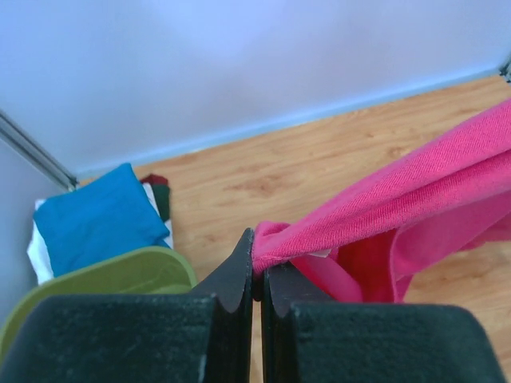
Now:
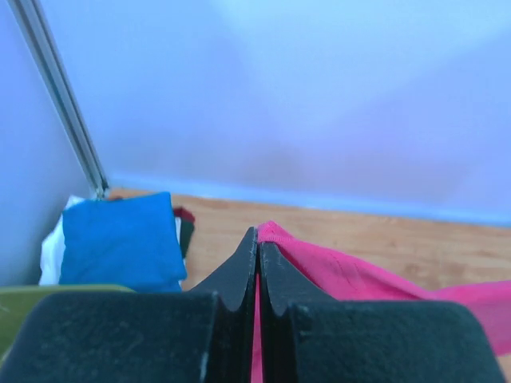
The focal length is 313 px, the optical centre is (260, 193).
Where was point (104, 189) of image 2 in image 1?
[75, 185]
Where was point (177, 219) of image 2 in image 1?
[146, 186]
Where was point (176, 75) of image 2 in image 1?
[77, 39]
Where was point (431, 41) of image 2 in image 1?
out of view
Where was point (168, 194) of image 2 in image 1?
[129, 165]
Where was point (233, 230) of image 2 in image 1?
[208, 177]
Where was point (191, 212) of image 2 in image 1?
[162, 175]
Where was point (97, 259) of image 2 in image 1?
[80, 247]
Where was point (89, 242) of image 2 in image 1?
[67, 235]
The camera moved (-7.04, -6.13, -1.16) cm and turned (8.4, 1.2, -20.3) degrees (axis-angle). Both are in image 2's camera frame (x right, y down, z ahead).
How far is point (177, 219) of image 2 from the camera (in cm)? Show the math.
In image 1: (146, 186)
Lens distortion: small
Without the rotation = (146, 186) rotated by (-8.4, -1.2, 20.3) degrees = (140, 191)
Shift in x = 140 - 177 = -37 px
Pixels from centre = 140 - 260 = -120 px
Depth = (focal length × move right - pixels from centre × move ahead) / shift = (313 × (-7.04) - (-120) × (-1.16)) / (-37) = (-2203.52 - 139.2) / (-37) = -2342.72 / (-37) = 63.3 cm
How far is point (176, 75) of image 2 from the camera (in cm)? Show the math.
In image 1: (77, 39)
Lens distortion: small
Without the rotation = (77, 39) rotated by (-8.4, -1.2, 20.3) degrees = (135, 40)
Shift in x = 135 - 176 = -41 px
Pixels from centre = 135 - 260 = -125 px
Depth = (focal length × move right - pixels from centre × move ahead) / shift = (313 × (-7.04) - (-125) × (-1.16)) / (-41) = (-2203.52 - 145) / (-41) = -2348.52 / (-41) = 57.3 cm
